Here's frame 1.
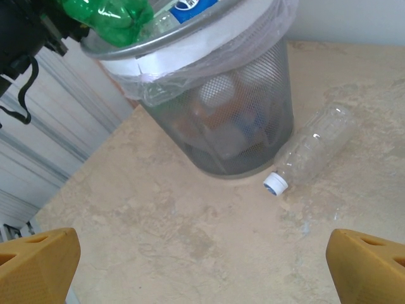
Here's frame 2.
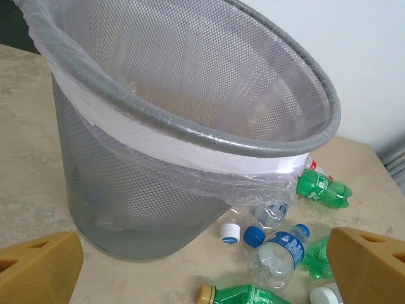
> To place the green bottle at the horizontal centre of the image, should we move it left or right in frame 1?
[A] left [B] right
B
